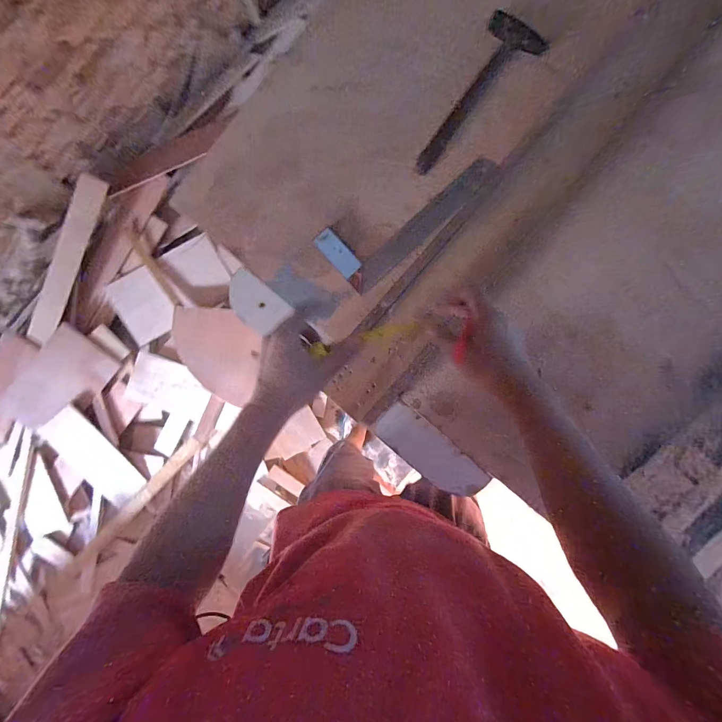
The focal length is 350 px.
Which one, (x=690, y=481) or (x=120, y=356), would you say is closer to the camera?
(x=690, y=481)

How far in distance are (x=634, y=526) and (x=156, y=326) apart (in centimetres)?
151.0

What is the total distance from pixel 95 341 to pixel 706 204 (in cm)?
170.3

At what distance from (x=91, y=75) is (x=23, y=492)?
154.1cm

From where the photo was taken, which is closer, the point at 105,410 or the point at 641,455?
the point at 641,455

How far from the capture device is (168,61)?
1258mm

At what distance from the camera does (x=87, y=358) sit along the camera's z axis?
1.306 meters

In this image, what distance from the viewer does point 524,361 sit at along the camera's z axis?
572 mm

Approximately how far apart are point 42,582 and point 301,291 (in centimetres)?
181.7

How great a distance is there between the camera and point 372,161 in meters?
0.604

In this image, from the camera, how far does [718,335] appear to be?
0.530 m

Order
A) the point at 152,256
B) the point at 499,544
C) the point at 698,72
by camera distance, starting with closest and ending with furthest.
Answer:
the point at 698,72 < the point at 499,544 < the point at 152,256

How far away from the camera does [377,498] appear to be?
57.0 cm

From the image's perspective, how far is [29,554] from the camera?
143.5 cm

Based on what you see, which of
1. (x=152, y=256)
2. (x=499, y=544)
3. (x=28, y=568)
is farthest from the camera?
(x=28, y=568)

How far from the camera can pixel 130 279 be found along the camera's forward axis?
1.317 m

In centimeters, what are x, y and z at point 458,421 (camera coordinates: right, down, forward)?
(16.3, 10.0, 58.2)

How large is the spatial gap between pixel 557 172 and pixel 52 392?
1.694 metres

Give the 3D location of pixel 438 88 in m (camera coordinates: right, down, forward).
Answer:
(0.131, -0.458, 0.587)

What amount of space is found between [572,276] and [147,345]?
1413 mm

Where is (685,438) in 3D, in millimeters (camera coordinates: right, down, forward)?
(505, 120, 543)

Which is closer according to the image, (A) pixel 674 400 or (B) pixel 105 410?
(A) pixel 674 400

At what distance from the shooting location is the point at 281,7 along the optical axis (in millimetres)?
1359
